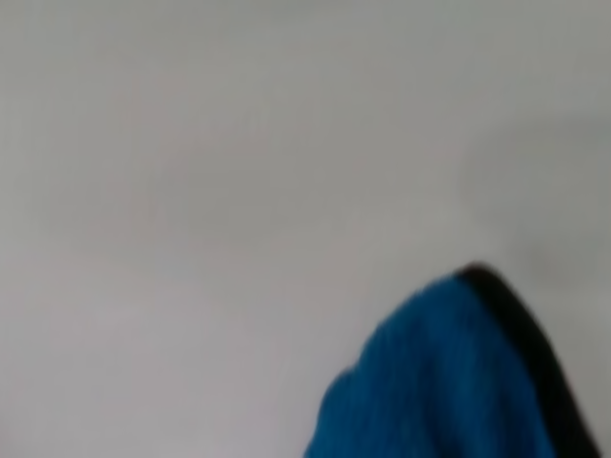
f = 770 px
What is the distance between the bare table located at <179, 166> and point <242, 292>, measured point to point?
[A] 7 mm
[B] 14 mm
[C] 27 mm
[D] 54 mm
[D]
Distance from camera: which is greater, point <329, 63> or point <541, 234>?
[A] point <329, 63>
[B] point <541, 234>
[A]
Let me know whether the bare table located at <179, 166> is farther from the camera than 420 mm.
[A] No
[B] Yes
[A]
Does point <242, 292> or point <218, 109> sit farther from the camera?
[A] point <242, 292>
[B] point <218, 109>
[B]
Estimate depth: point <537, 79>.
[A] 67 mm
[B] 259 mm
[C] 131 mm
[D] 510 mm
[B]
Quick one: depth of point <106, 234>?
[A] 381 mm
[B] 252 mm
[B]
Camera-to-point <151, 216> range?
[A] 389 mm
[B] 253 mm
[B]
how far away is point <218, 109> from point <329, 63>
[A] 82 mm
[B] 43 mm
[B]
